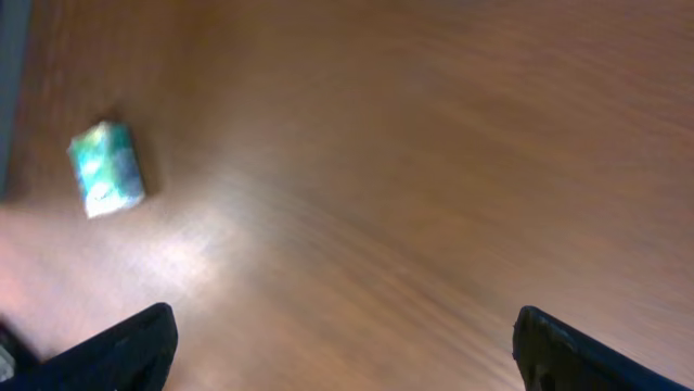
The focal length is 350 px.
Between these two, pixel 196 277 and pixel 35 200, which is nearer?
pixel 196 277

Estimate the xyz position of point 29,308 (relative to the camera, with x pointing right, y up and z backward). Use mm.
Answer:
(-394, -144, -438)

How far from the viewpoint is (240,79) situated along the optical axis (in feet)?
0.970

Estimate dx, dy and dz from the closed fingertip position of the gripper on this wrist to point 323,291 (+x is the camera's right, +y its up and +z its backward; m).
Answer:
(-0.016, -0.042, -0.184)

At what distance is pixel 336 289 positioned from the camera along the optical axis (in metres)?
0.274

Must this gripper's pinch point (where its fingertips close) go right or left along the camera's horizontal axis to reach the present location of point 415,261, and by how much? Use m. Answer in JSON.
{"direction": "right", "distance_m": 0.051}

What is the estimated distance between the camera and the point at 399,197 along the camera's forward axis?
251 mm

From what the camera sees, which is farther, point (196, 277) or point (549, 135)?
point (196, 277)

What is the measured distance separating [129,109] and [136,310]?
0.206 m

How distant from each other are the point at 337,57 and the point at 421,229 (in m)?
0.140

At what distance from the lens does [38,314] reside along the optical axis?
1.417ft

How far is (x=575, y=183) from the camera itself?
210 mm

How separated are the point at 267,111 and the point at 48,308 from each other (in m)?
0.387

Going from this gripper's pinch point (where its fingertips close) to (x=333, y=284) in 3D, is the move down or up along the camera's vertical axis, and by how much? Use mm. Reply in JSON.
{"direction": "down", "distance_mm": 35}

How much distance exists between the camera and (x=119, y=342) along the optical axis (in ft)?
0.236

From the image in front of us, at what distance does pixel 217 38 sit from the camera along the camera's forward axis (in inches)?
11.90

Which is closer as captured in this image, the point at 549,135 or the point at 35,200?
the point at 549,135

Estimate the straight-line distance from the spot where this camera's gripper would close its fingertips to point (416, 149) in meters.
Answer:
0.171

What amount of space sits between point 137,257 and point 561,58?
1.314ft

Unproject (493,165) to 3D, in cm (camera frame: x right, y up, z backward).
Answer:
(9.7, 1.8, -22.6)

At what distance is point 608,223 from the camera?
0.671ft

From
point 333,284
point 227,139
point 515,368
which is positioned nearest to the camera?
point 515,368

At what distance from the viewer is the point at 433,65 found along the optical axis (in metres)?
0.236

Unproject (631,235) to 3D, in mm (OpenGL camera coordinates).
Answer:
(166, -24, -201)

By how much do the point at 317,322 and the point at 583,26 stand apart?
0.884 ft

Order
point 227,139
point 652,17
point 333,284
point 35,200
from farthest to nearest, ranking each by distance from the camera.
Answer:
point 35,200 > point 227,139 > point 333,284 > point 652,17

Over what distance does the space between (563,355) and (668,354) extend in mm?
193
